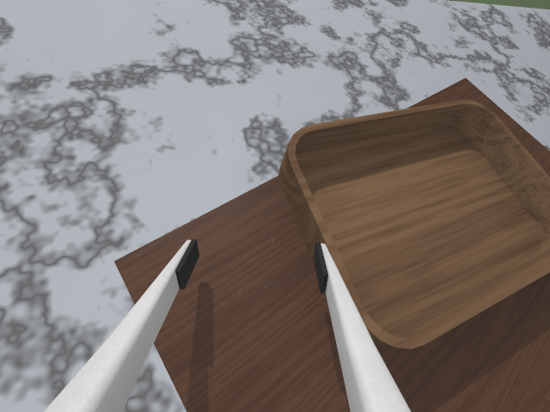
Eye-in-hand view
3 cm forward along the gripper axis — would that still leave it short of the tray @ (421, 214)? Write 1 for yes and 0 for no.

1

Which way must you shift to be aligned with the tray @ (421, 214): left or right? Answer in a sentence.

To reach the tray @ (421, 214), the hand has to go right.

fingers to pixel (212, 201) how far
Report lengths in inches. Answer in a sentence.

The Euclidean distance from the gripper fingertips to pixel (212, 201) is 1.9 in.

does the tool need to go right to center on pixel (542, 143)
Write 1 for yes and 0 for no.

1

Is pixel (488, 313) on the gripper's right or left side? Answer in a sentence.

To bring the tool in line with pixel (488, 313), nudge it right.

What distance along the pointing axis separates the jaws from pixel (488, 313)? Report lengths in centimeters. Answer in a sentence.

The approach depth from the fingertips to pixel (488, 313) is about 0.8 cm.

